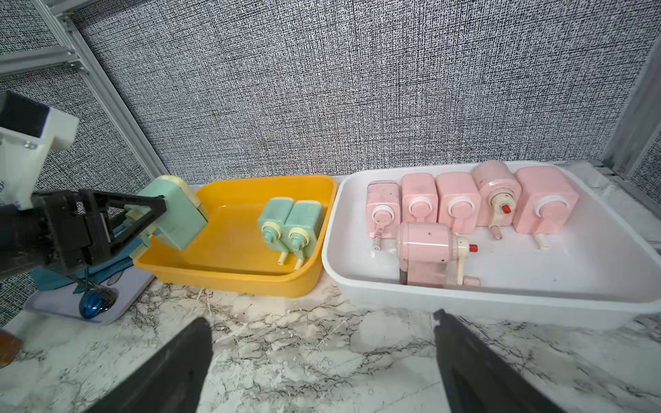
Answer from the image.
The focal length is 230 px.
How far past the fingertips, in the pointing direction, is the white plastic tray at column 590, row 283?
Still 15.8 cm.

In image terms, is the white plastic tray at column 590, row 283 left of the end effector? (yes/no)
no

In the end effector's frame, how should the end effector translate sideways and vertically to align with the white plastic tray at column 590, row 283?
You'd move 33.9 cm to the right and 13.0 cm down.

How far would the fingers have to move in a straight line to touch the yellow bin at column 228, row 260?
43.0 cm.

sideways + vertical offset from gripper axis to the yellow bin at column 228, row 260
Aligning the claw with the yellow bin at column 228, row 260 in the end effector's frame takes 19.5 cm to the left and 22.6 cm down.

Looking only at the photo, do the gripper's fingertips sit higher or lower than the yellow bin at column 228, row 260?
In the photo, the gripper's fingertips appear lower than the yellow bin at column 228, row 260.

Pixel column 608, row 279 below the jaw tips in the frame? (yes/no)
No.

